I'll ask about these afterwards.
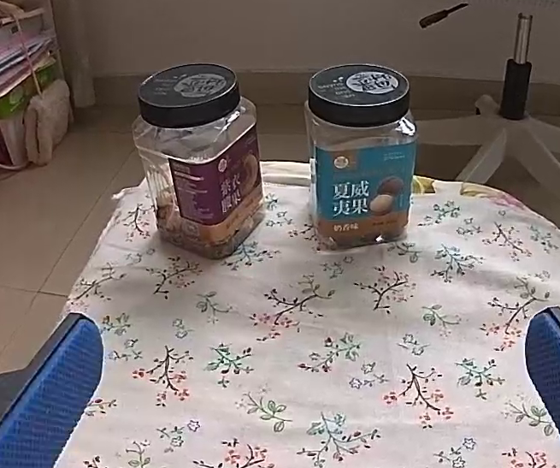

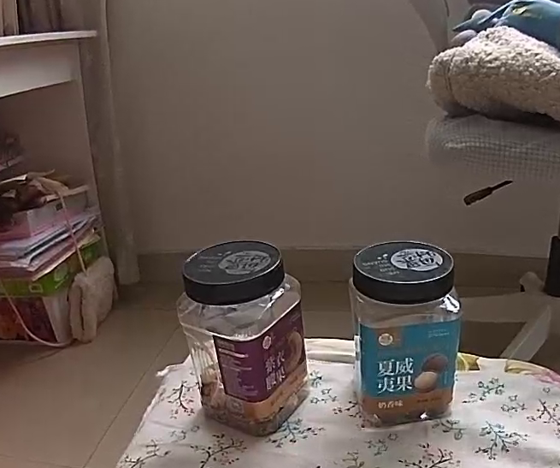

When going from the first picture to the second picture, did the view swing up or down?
up
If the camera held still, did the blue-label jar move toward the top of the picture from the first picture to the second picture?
no
